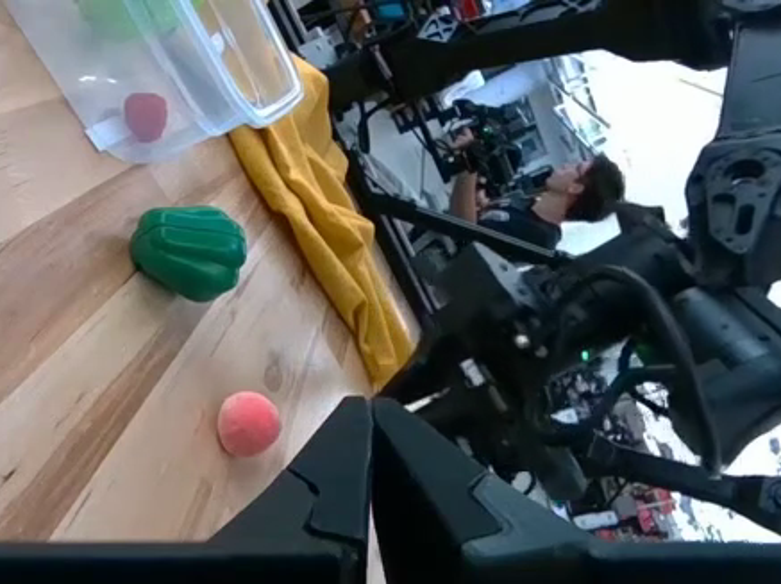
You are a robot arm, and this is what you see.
Which side, right or left, should the arm veer to avoid clipping the red ball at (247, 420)?
right

Would a small rightward step of the gripper, as seen by the wrist camera, shrink its side-to-side gap to the red ball?
no

